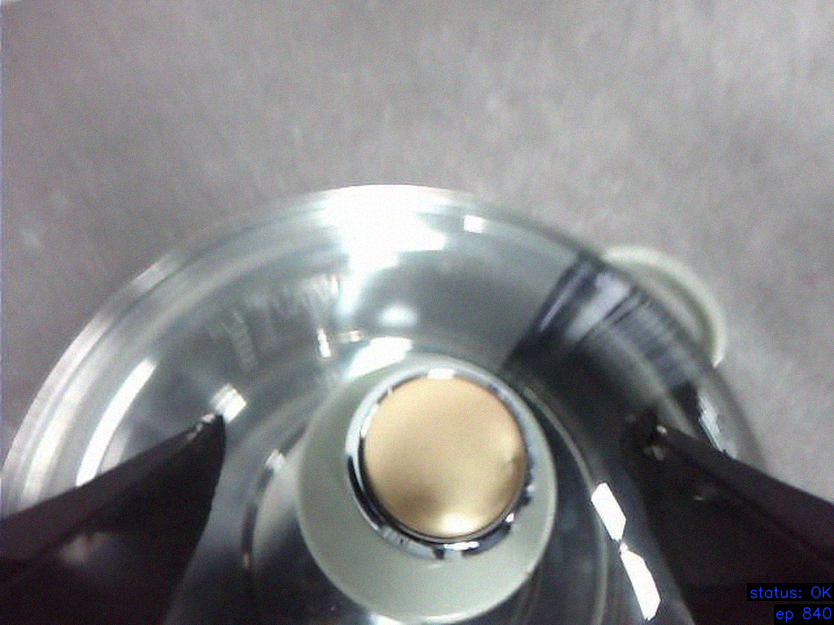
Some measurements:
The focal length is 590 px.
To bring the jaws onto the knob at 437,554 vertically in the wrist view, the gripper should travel 2.9 centimeters down.
